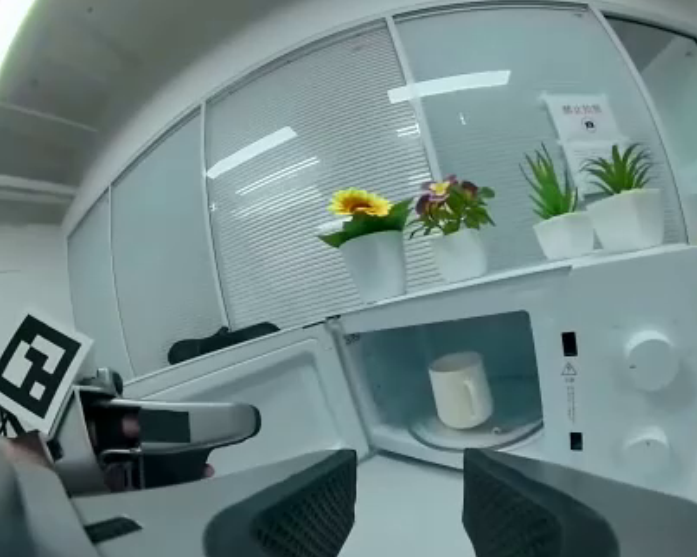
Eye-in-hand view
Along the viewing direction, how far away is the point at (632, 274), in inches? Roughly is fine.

approx. 4 inches

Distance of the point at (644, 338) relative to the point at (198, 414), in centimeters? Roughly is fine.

approx. 29 centimeters

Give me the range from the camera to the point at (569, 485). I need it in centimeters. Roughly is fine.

approx. 4 centimeters

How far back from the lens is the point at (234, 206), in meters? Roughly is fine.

approx. 1.27 meters

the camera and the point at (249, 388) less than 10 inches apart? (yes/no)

no

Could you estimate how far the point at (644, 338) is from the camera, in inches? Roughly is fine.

approx. 4 inches

